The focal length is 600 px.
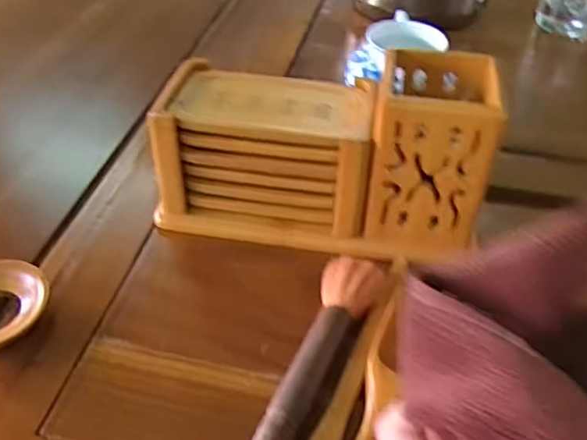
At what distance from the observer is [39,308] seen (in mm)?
314

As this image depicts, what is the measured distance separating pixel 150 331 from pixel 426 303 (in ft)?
0.583

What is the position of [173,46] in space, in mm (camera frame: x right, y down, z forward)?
(-119, -172, 595)

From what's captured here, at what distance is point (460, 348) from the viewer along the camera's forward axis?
0.173 m

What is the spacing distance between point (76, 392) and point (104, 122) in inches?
11.37

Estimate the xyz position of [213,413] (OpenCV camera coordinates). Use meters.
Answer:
(-0.038, 0.091, 0.282)

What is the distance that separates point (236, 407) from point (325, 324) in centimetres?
5.9

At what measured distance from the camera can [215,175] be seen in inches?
13.90

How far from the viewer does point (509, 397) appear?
6.34 inches

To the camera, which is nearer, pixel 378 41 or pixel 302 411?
pixel 302 411

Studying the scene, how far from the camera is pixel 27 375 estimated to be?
0.294m

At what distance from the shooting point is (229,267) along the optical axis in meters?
0.348

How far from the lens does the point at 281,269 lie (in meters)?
0.343

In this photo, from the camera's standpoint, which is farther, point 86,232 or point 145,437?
point 86,232

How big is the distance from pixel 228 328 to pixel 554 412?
18.9 centimetres

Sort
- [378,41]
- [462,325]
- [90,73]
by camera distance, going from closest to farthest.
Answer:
[462,325] < [378,41] < [90,73]

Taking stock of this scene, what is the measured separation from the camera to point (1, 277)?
32.3cm

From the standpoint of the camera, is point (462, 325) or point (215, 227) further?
point (215, 227)

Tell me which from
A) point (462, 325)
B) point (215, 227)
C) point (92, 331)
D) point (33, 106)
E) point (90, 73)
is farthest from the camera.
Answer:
point (90, 73)

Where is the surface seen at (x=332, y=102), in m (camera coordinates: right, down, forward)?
(0.023, -0.067, 0.343)

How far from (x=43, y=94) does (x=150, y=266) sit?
0.249 meters

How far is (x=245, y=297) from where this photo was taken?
33.1 cm

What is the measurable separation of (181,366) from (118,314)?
51mm
